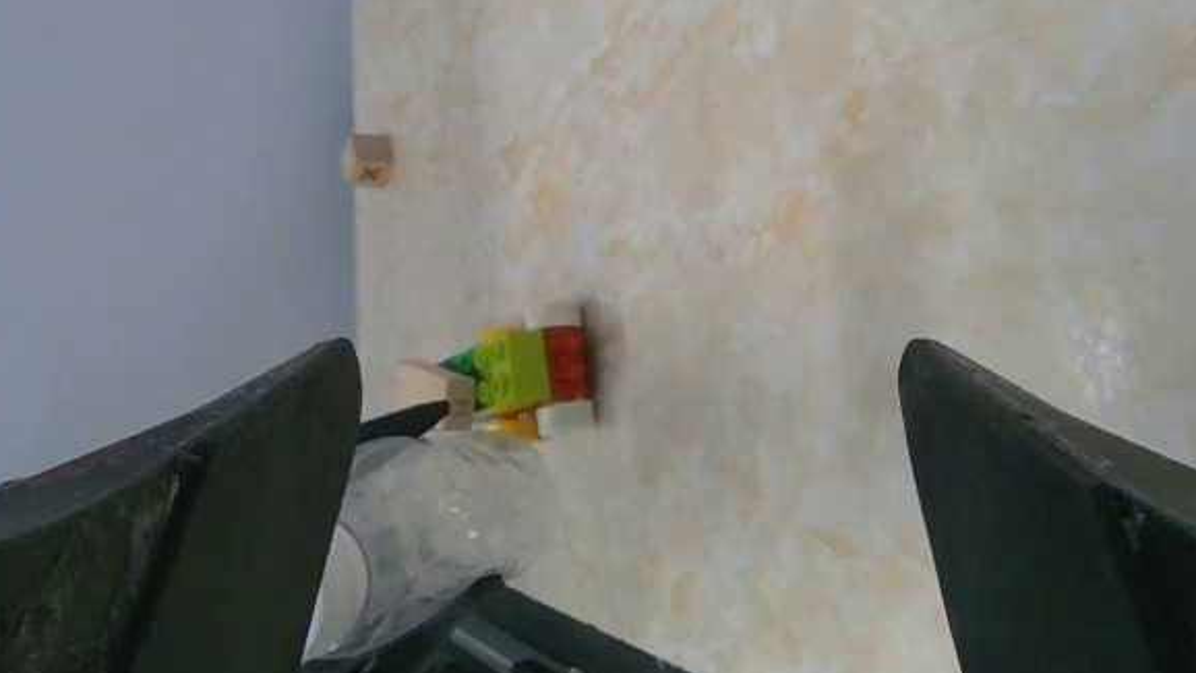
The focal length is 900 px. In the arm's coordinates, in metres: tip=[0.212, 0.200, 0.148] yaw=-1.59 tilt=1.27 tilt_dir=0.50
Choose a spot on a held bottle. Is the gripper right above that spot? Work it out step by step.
Held bottle: at (408, 524)
Where the gripper would land: (1100, 347)
Offset right in the picture ≈ -0.099 m
Offset up in the picture ≈ -0.045 m
Picture right, in the arm's axes = (cos(yaw), sin(yaw)) = (cos(-1.59), sin(-1.59)) = (-0.019, -1.000)
Picture up, in the arm's axes = (-sin(yaw), cos(yaw)) = (1.000, -0.019)
Move = offset right × picture right + offset up × picture up = -0.099 × (-0.019, -1.000) + (-0.045) × (1.000, -0.019) = (-0.043, 0.100) m
Target = tip + move = (0.212, 0.200) + (-0.043, 0.100) = (0.169, 0.300) m
Distance to move = √((-0.043)² + 0.100²) = 0.109 m
Lined up (within 0.02 m)? 0.109 ≥ 0.02, so no
